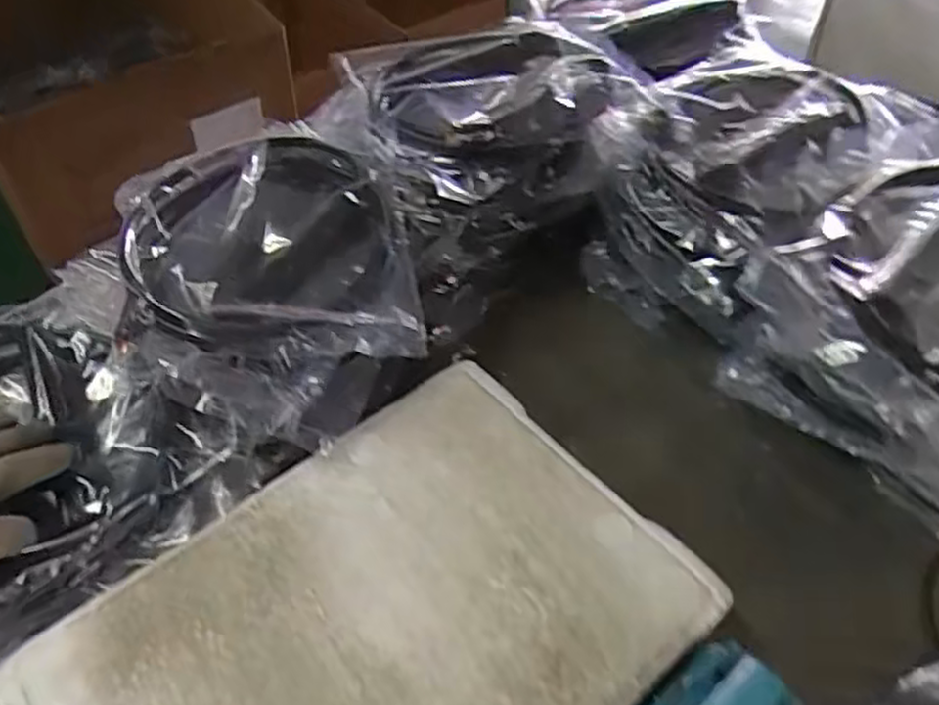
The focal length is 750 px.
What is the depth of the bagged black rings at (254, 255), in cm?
62.2
